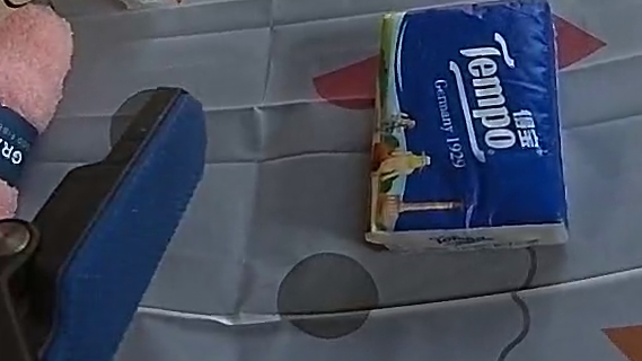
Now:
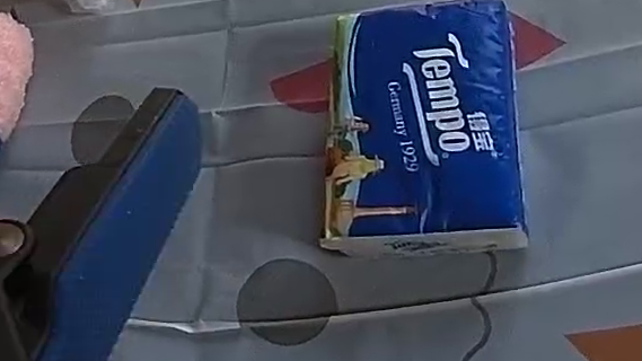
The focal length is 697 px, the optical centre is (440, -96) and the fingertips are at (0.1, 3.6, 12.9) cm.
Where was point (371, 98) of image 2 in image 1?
[418, 95]
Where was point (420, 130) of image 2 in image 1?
[466, 127]
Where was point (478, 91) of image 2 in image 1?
[524, 90]
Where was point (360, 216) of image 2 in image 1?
[406, 210]
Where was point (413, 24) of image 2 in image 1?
[460, 23]
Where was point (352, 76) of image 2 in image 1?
[399, 73]
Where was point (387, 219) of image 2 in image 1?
[433, 214]
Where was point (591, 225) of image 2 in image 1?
[631, 222]
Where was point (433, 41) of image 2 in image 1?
[480, 40]
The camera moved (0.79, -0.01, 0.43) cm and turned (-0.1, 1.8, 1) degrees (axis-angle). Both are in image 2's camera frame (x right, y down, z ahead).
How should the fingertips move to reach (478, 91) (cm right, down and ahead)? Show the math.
Match in image 1: (524, 90)
Lens distortion: small
Without the rotation = (524, 90) rotated by (0.1, -1.8, -1) degrees = (505, 87)
Disparity in x = 505 - 478 = 27 px
Pixels from centre = 505 - 440 = 65 px
Depth = (focal length × move right - pixels from centre × move ahead) / disparity = (697 × 0.79 - 65 × 0.43) / 27 = (550.63 - 27.95) / 27 = 522.68 / 27 = 19.4 cm
Right of the camera ≈ 1.1 cm
Down from the camera ≈ 5.4 cm
From the fingertips = (right, down, depth) - fingertips = (1.1, 5.4, 19.4) - (0.1, 3.6, 12.9) = (1.0, 1.8, 6.5) cm
Between the fingers? no
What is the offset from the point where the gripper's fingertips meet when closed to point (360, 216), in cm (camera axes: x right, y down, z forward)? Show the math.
Match in image 1: (406, 210)
Lens distortion: too large to triangulate
Depth by eye ≈ 17.0 cm
Right of the camera ≈ -2.1 cm
Down from the camera ≈ 8.2 cm
From the fingertips = (right, down, depth) - fingertips = (-2.1, 8.2, 17.0) - (0.1, 3.6, 12.9) = (-2.2, 4.6, 4.1) cm
Between the fingers? no
